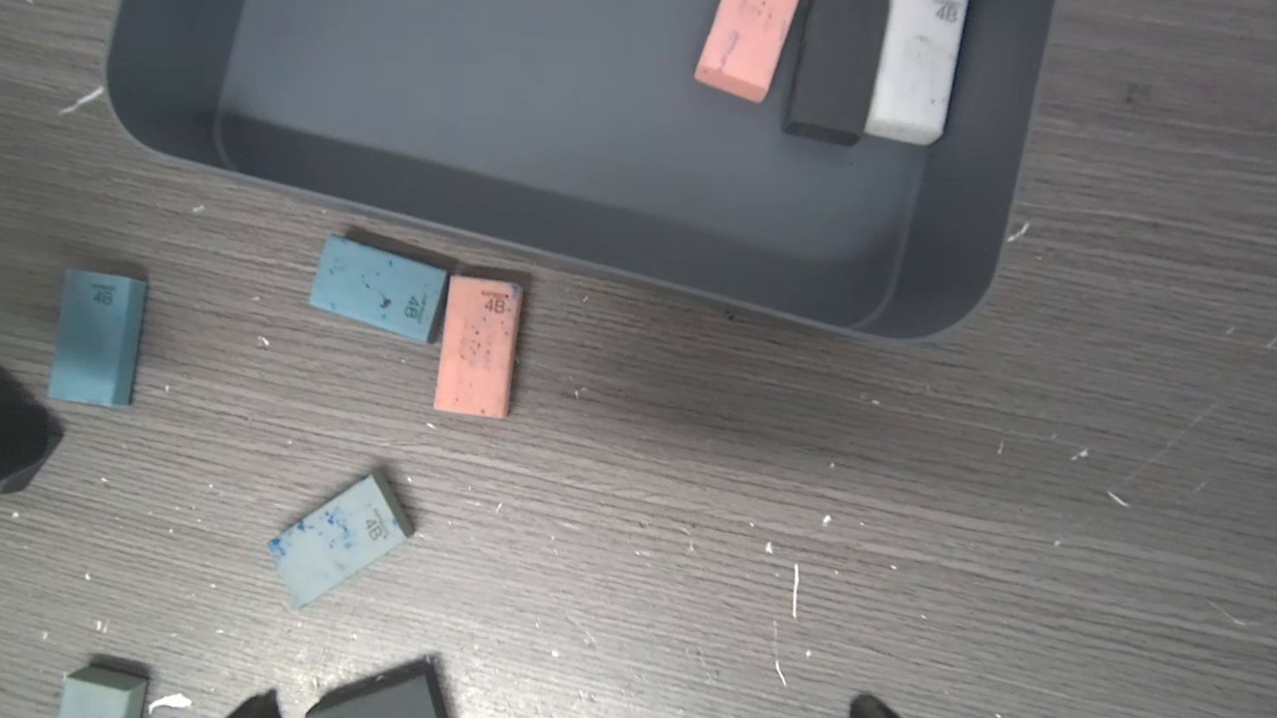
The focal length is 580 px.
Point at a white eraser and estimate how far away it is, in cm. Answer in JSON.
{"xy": [926, 10], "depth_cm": 19.2}
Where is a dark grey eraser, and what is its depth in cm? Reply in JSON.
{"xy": [840, 50], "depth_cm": 19.3}
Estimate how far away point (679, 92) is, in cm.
20.5
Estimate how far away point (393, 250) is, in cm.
20.9
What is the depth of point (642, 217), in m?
0.204
